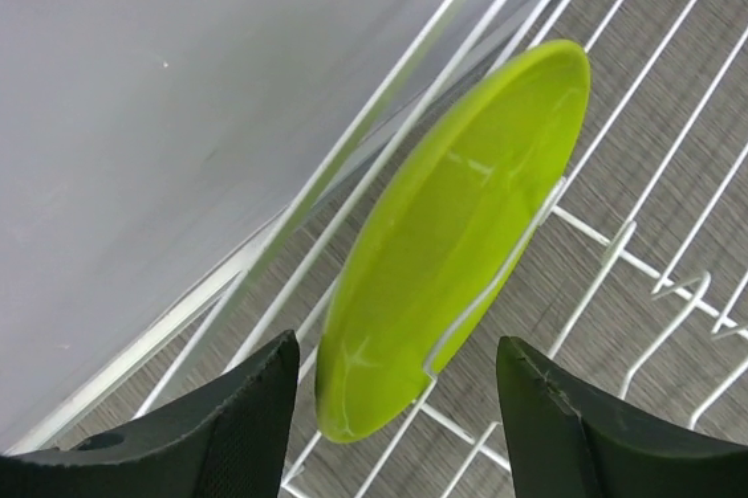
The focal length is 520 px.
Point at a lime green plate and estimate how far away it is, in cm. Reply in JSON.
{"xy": [455, 211], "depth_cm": 14.1}
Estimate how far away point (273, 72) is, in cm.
19.0
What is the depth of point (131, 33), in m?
0.134
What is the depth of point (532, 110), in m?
0.152
